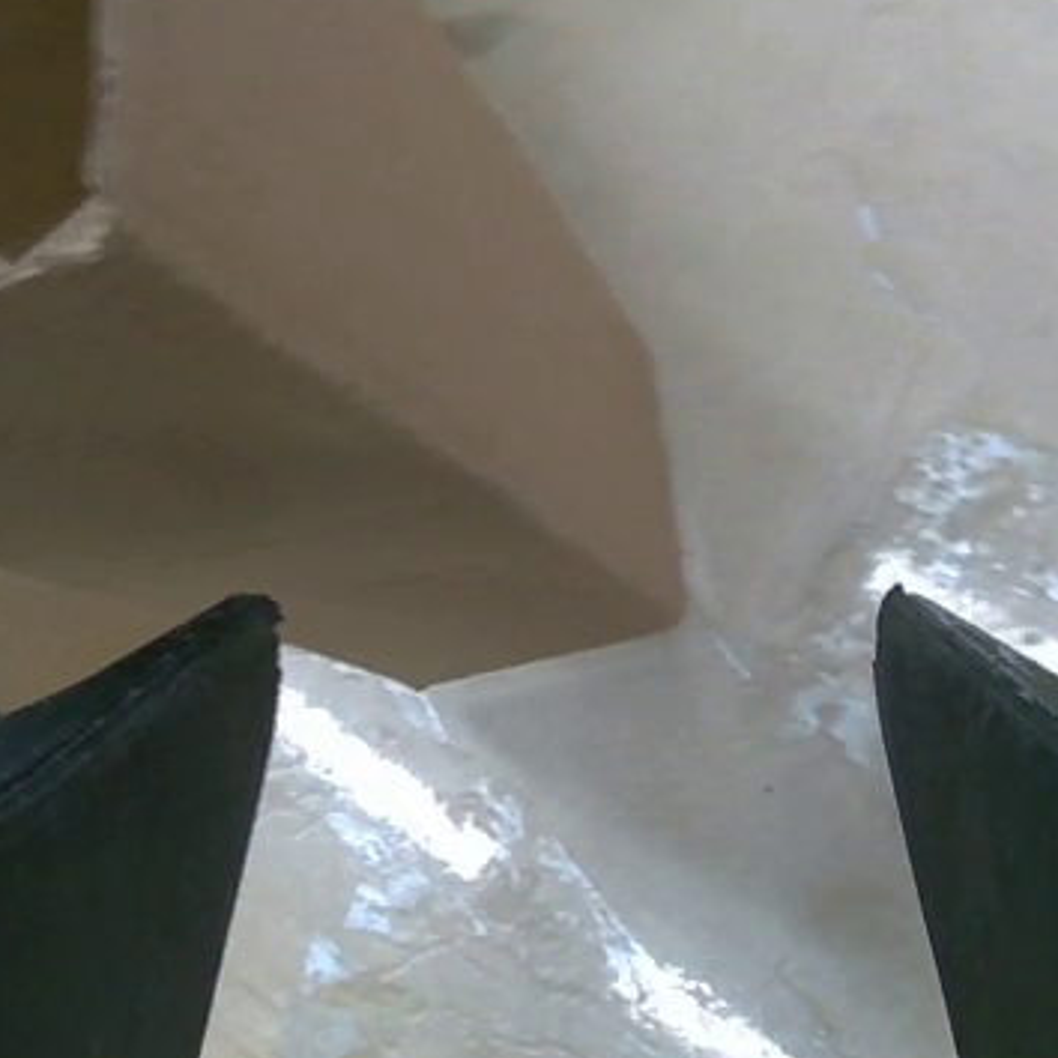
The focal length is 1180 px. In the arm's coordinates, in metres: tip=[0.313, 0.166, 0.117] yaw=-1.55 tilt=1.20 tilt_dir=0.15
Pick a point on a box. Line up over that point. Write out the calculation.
Box: pixel (255, 321)
Where the gripper would land: (723, 703)
Offset right in the picture ≈ -0.007 m
Offset up in the picture ≈ 0.013 m
Picture right, in the arm's axes = (cos(yaw), sin(yaw)) = (cos(-1.55), sin(-1.55)) = (0.021, -1.000)
Picture up, in the arm's axes = (-sin(yaw), cos(yaw)) = (1.000, 0.021)
Move = offset right * picture right + offset up * picture up = -0.007 * (0.021, -1.000) + 0.013 * (1.000, 0.021) = (0.013, 0.007) m
Goal = tip + move = (0.313, 0.166) + (0.013, 0.007) = (0.326, 0.173) m
Length of the move = sqrt(0.013^2 + 0.007^2) = 0.015 m
Lined up already (within 0.02 m)? 0.015 < 0.02, so yes
